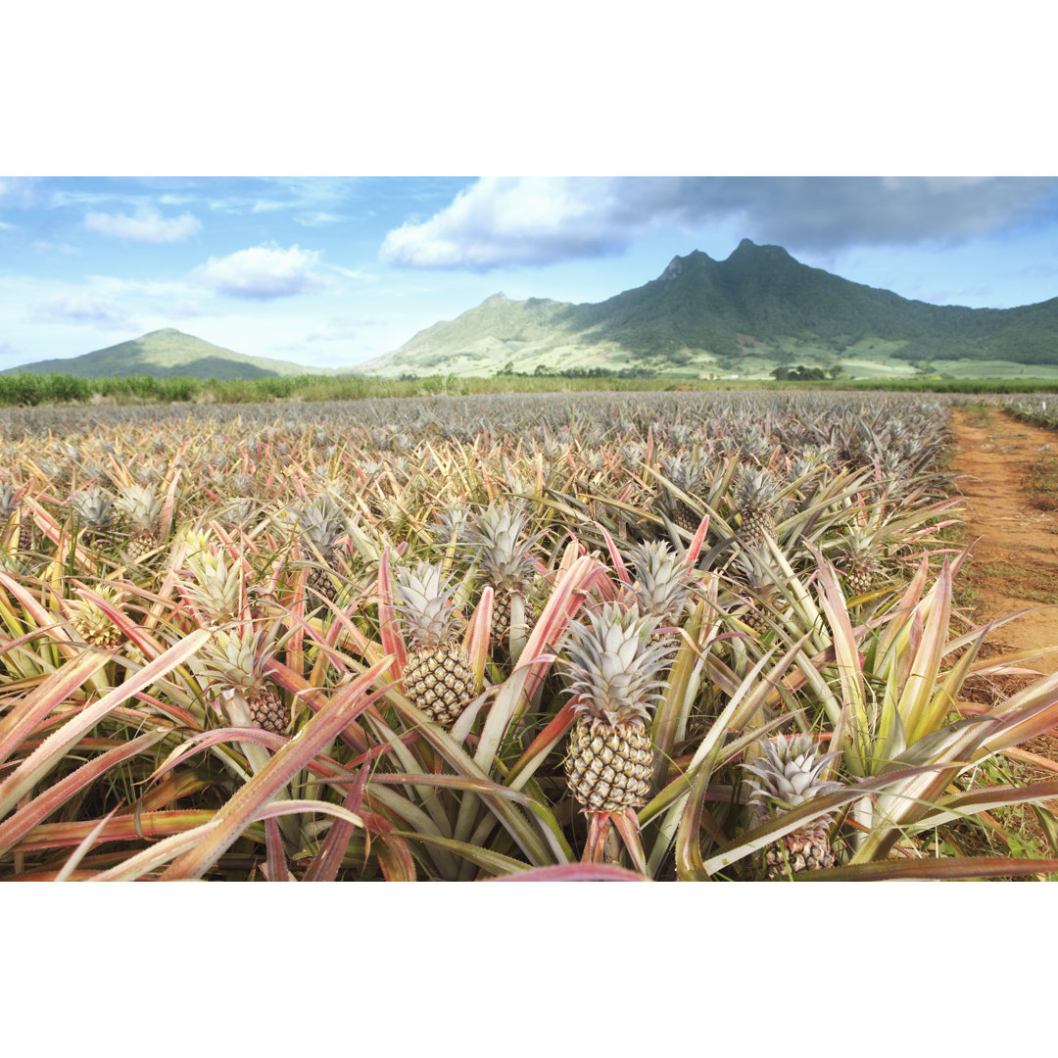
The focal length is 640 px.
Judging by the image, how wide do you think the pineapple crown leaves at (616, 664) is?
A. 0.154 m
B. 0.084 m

A

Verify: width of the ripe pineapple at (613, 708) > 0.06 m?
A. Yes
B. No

A

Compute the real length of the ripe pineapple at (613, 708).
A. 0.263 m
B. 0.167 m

A

